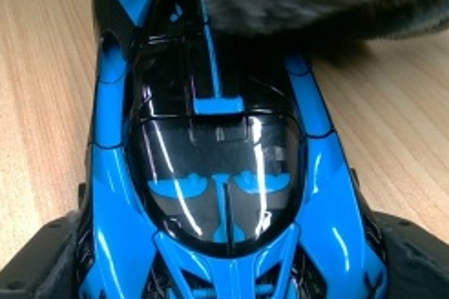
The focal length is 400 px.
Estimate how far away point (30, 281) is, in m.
0.064
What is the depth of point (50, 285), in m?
0.067
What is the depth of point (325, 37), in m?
0.155
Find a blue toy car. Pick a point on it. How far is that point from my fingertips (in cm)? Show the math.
Where the fingertips would meet: pixel (220, 232), depth ≈ 11.2 cm
Blue toy car: pixel (230, 272), depth ≈ 7.2 cm
Forward = object depth - fingertip depth = 7.2 - 11.2 = -4.0 cm
Right of the fingertips ≈ -0.1 cm
Down from the fingertips ≈ 0.5 cm
Total distance = √(forward² + right² + down²) = √((-4.0)² + (-0.1)² + 0.5²) = 4.0 cm
